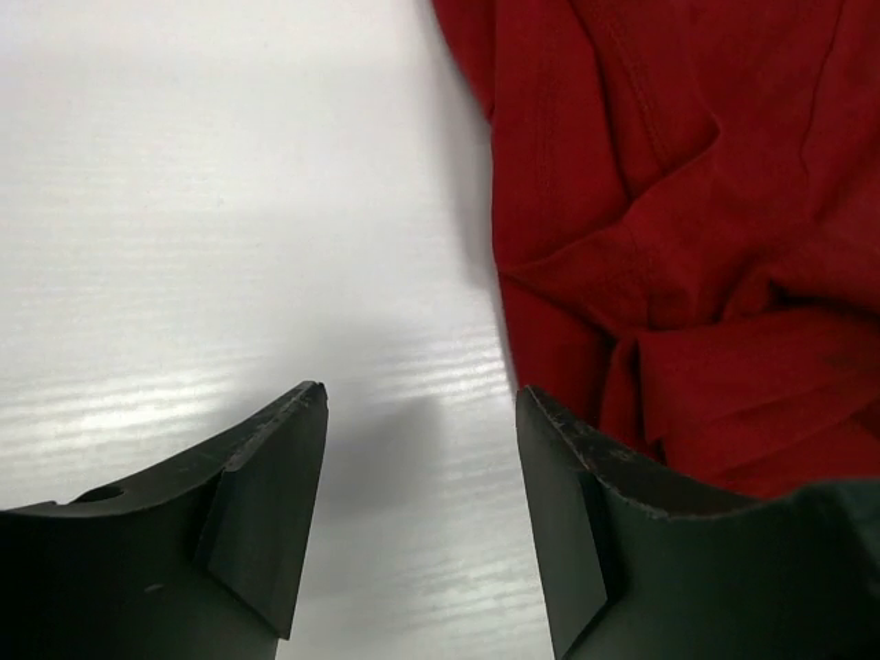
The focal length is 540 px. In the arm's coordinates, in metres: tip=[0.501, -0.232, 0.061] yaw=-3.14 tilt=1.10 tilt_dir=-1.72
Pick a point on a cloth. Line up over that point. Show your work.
Cloth: pixel (685, 145)
Where the gripper would land: (399, 404)
Gap right in the picture ≈ 0.094 m
Gap up in the picture ≈ 0.089 m
Picture right, in the arm's axes = (cos(yaw), sin(yaw)) = (cos(-3.14), sin(-3.14)) = (-1.000, -0.002)
Picture up, in the arm's axes = (-sin(yaw), cos(yaw)) = (0.002, -1.000)
Move = gap right × picture right + gap up × picture up = 0.094 × (-1.000, -0.002) + 0.089 × (0.002, -1.000) = (-0.094, -0.089) m
Goal = tip + move = (0.501, -0.232) + (-0.094, -0.089) = (0.407, -0.321) m
Length of the move = √((-0.094)² + (-0.089)²) = 0.129 m
Already lined up (within 0.02 m)? 0.129 ≥ 0.02, so no
